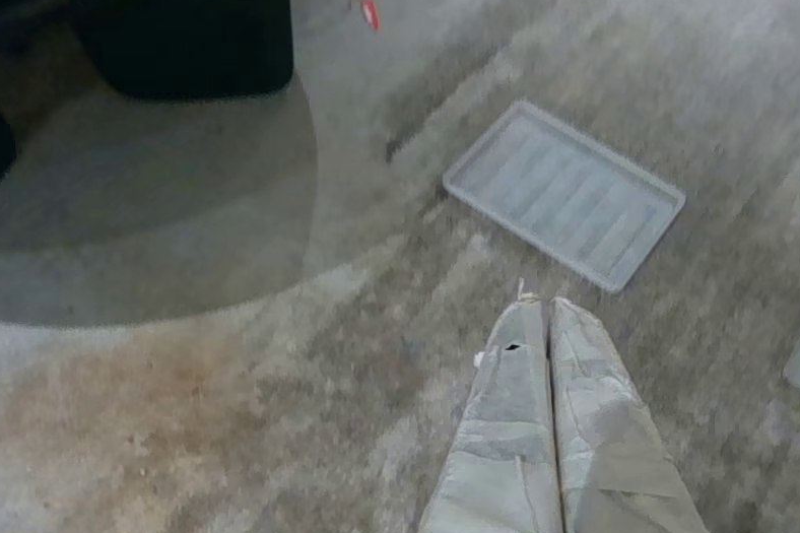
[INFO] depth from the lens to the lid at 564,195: 34 in
